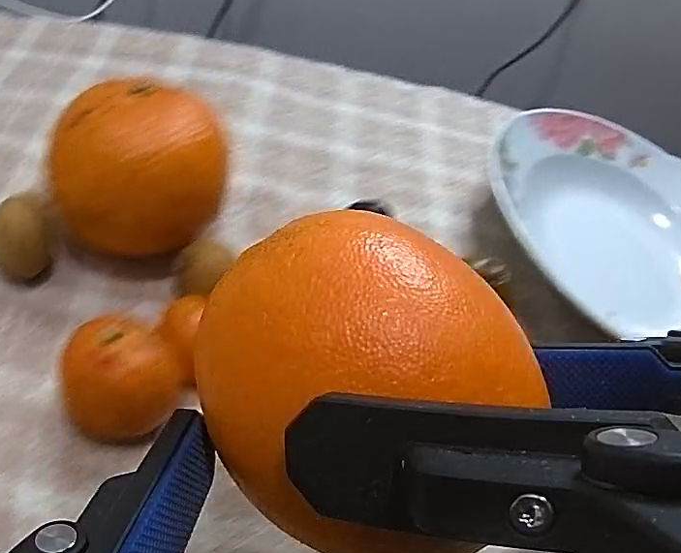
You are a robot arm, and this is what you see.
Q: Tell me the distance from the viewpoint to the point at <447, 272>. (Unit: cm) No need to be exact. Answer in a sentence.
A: The point at <447, 272> lies at roughly 11 cm from the camera.
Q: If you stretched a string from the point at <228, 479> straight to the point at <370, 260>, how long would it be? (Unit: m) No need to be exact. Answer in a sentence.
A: The distance separating the point at <228, 479> and the point at <370, 260> is roughly 0.11 m.
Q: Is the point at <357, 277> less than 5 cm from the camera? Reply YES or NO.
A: NO
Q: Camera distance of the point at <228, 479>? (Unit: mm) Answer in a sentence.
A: Along the camera's viewing axis, the point at <228, 479> is 177 mm out.
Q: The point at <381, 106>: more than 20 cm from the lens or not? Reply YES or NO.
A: YES
